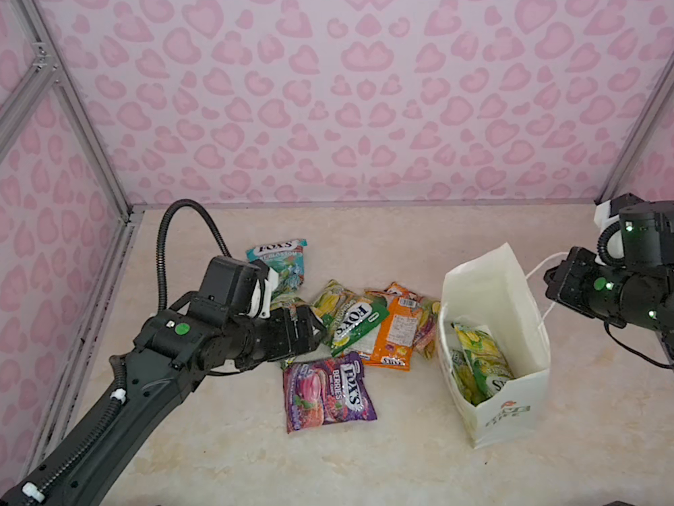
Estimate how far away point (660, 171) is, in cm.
108.3
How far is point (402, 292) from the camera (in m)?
1.040
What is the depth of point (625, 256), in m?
0.497
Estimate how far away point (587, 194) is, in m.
1.270
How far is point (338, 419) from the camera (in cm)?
87.5
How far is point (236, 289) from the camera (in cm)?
60.4
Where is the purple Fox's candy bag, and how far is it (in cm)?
(317, 391), 88.8 cm
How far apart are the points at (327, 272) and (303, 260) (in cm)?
5.9
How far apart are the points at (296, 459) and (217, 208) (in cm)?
63.5
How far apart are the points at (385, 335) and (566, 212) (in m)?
0.602
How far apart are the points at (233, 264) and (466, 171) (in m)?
0.772
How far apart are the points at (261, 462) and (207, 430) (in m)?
0.114
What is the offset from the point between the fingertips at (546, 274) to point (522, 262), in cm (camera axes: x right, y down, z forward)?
-1.1, -1.5, 6.2
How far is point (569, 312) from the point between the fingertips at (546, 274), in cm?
8.5
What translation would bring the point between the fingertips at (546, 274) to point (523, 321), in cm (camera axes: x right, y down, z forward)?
-0.8, 7.2, 6.5
